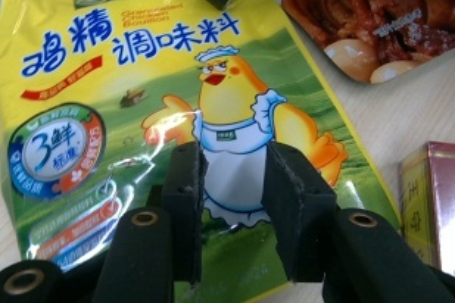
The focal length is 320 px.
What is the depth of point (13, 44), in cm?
15.7
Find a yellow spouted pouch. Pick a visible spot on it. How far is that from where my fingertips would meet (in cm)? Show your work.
Where the fingertips would meet: at (233, 170), depth ≈ 11.4 cm
Yellow spouted pouch: at (127, 71), depth ≈ 13.4 cm
Forward = object depth − fingertip depth = 13.4 − 11.4 = 2.0 cm
Right of the fingertips ≈ -4.3 cm
Down from the fingertips ≈ -4.0 cm
Distance = √(forward² + right² + down²) = √(2.0² + (-4.3)² + (-4.0)²) = 6.2 cm
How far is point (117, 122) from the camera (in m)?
0.12
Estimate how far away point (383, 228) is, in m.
0.07
